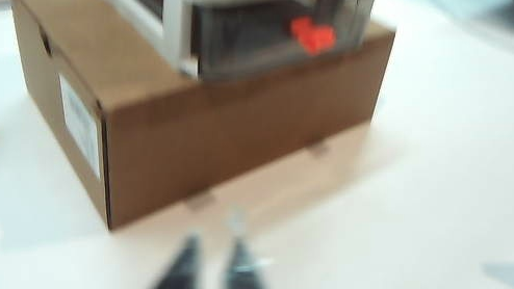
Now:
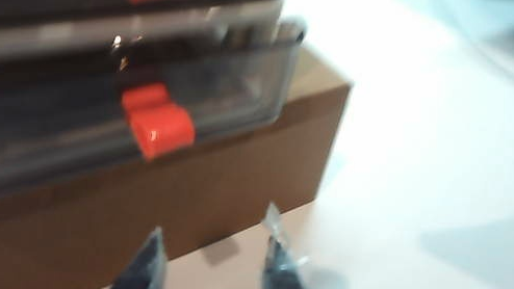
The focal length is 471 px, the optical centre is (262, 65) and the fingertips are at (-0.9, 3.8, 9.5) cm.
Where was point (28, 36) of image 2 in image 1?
out of view
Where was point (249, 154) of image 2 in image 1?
[338, 77]
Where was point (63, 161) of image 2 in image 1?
[262, 62]
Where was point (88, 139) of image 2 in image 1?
[273, 49]
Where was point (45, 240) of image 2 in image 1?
[236, 124]
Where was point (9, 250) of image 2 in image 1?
[220, 127]
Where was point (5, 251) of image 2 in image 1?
[218, 128]
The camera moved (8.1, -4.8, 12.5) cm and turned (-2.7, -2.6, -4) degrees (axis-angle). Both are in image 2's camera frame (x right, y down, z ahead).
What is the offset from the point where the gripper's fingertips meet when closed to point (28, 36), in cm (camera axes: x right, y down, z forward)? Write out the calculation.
In image 1: out of view, so can't triangulate
Depth ≈ 14.7 cm
Right of the camera = (x - centre x) × depth / focal length = (28 - 262) × 14.7 / 471 = -7.3 cm
Down from the camera = (y - centre y) × depth / focal length = (36 - 65) × 14.7 / 471 = -0.9 cm
From the fingertips = (right, down, depth) - fingertips = (-7.3, -0.9, 14.7) - (-0.9, 3.8, 9.5) = (-6.4, -4.7, 5.2) cm
If I closed now, would that point be between the fingertips? no
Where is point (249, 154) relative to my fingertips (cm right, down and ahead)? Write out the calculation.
In image 1: (338, 77)
Lens distortion: small
Without the rotation = (338, 77) rotated by (2.7, 2.6, 4) degrees = (360, 61)
Parallax in x = 360 - 249 = 111 px
Pixels from centre = 360 - 262 = 98 px
Depth = (focal length × move right - pixels from centre × move ahead) / parallax = (471 × 8.1 - 98 × 12.5) / 111 = (3815.1 - 1225) / 111 = 2590.1 / 111 = 23.3 cm
Right of the camera = (x - centre x) × depth / focal length = (249 - 262) × 23.3 / 471 = -0.6 cm
Down from the camera = (y - centre y) × depth / focal length = (154 - 65) × 23.3 / 471 = 4.4 cm
From the fingertips = (right, down, depth) - fingertips = (-0.6, 4.4, 23.3) - (-0.9, 3.8, 9.5) = (0.3, 0.6, 13.8) cm
If I closed now, would that point be between the fingertips? no
